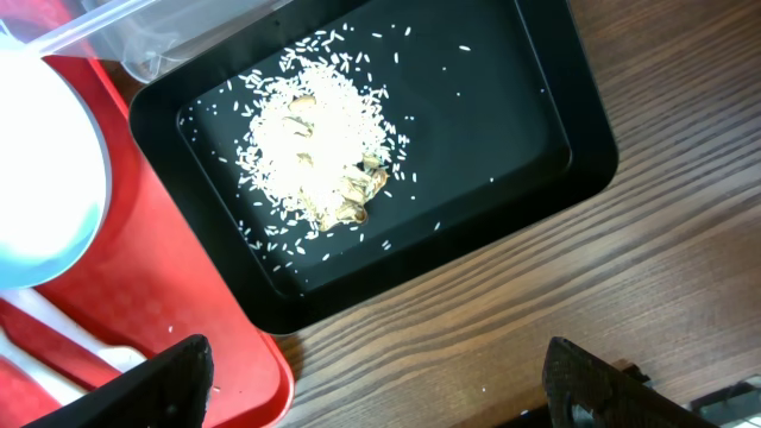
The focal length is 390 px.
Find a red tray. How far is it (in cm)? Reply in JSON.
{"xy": [144, 293], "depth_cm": 30.5}
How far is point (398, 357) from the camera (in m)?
0.32
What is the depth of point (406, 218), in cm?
28.8
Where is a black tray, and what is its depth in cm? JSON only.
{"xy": [511, 149], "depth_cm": 27.6}
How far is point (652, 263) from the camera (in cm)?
29.8
